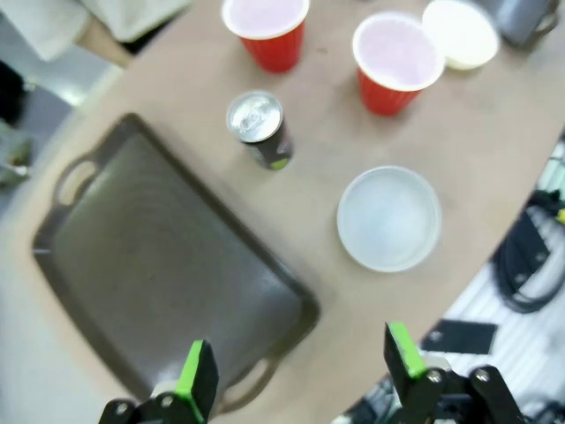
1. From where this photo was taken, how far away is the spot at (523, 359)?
50.0 centimeters
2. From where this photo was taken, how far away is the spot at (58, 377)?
37.6 centimeters
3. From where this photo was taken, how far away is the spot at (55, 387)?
37.7 centimeters
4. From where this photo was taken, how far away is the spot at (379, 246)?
38.8 centimeters
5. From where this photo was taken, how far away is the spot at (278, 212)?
39.0 centimeters
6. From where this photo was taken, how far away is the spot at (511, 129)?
40.0 centimeters
